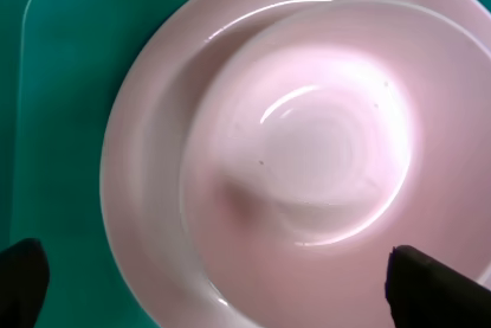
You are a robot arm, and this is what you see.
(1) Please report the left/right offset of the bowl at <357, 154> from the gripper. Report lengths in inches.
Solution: 2.5 inches right
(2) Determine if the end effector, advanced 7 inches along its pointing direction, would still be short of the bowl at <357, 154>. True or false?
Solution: false
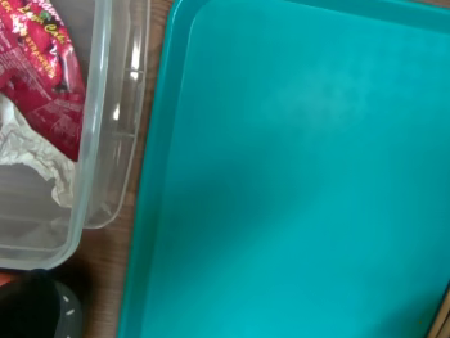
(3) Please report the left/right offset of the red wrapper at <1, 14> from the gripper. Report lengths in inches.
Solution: 6.6 inches left
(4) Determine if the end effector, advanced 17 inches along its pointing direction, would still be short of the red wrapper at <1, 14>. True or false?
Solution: false
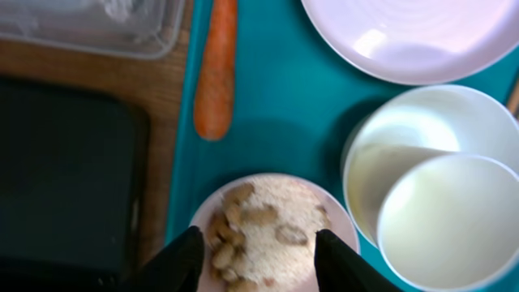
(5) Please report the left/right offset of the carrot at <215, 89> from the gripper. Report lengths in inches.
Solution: 1.2 inches left
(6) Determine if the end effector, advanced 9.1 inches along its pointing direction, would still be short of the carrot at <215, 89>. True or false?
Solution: false
